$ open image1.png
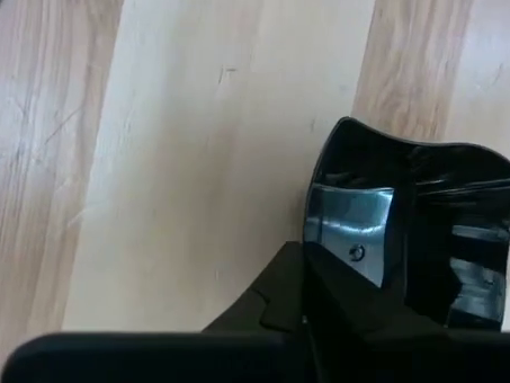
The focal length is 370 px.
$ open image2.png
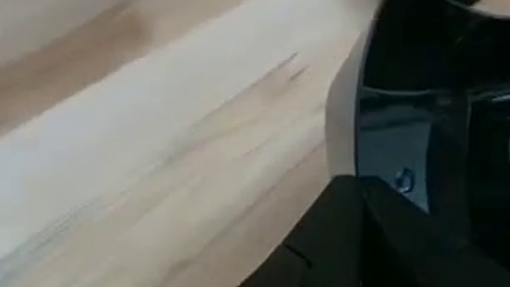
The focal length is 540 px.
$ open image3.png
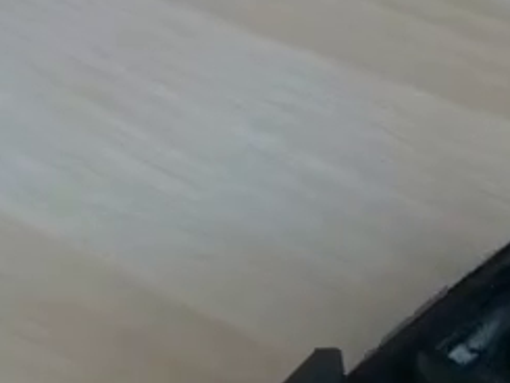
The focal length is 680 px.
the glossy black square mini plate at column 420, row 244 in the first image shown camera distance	0.132m
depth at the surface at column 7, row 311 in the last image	0.134m
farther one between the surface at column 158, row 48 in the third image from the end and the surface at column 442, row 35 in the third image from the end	the surface at column 442, row 35 in the third image from the end
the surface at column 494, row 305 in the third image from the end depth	0.126m
